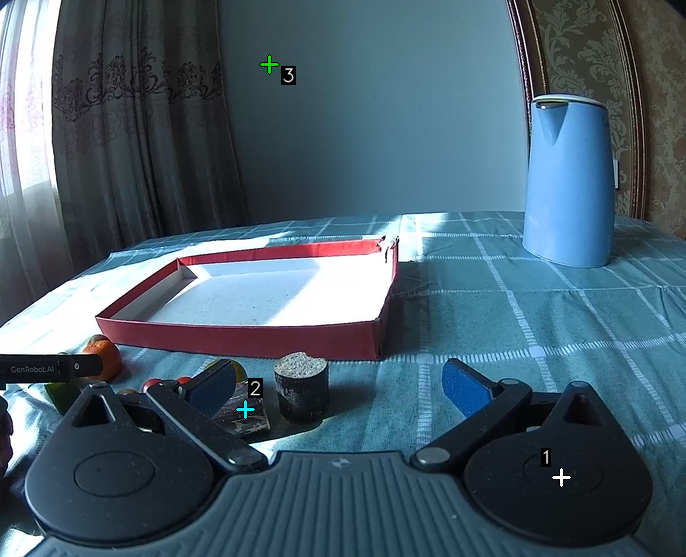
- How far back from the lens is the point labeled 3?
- About 1.126 metres
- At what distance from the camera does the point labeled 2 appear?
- About 0.171 metres
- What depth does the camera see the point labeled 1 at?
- About 0.041 metres
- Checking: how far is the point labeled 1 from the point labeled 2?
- About 0.166 metres
